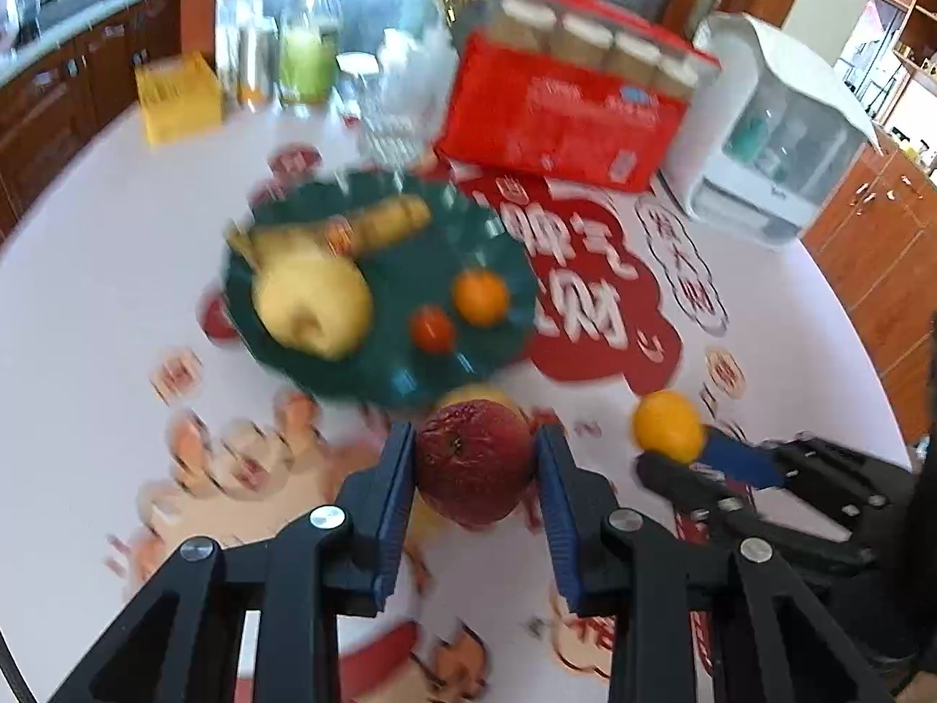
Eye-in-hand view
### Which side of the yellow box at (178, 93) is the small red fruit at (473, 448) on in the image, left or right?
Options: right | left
right

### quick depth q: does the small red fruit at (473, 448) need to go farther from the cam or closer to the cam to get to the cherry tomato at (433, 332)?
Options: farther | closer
farther

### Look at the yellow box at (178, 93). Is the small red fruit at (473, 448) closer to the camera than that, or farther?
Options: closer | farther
closer

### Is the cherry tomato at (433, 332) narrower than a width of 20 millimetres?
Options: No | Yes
No

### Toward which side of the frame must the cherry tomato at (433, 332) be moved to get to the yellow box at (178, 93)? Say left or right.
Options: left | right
left

